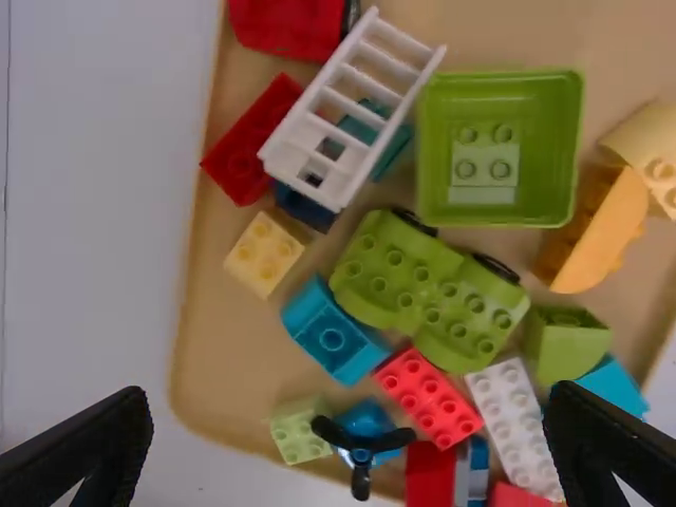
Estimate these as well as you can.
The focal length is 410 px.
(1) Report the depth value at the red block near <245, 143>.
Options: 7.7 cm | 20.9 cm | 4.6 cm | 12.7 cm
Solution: 20.9 cm
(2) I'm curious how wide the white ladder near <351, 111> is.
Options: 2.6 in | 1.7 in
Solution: 1.7 in
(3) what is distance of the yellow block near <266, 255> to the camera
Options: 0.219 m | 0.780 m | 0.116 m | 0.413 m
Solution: 0.219 m
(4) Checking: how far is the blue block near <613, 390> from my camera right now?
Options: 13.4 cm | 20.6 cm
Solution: 20.6 cm
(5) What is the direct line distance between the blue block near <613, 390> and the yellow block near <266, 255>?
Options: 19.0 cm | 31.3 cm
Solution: 19.0 cm
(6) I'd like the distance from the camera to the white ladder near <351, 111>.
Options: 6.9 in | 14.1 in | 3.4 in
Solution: 6.9 in
